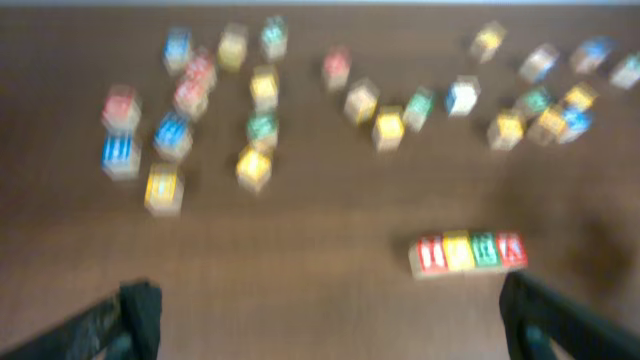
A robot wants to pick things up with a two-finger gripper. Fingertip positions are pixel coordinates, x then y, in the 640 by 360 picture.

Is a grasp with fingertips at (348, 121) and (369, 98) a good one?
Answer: Yes

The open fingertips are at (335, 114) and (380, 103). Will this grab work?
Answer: Yes

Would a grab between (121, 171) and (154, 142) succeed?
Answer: No

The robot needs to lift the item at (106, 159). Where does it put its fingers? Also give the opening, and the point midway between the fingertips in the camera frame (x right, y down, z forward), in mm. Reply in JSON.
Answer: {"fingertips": [[95, 167], [156, 153]], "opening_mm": 71, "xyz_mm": [-242, -25, 401]}

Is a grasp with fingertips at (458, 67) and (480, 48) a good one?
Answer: No

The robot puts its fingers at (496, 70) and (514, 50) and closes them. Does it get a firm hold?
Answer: No

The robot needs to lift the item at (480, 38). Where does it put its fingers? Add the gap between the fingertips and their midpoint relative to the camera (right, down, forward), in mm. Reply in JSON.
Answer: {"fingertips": [[466, 41], [498, 56]], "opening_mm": 59, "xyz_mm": [277, -226, 553]}

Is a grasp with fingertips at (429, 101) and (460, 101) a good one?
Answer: No

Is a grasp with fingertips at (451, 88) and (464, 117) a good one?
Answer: Yes

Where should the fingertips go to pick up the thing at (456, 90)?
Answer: [[447, 86], [463, 120]]

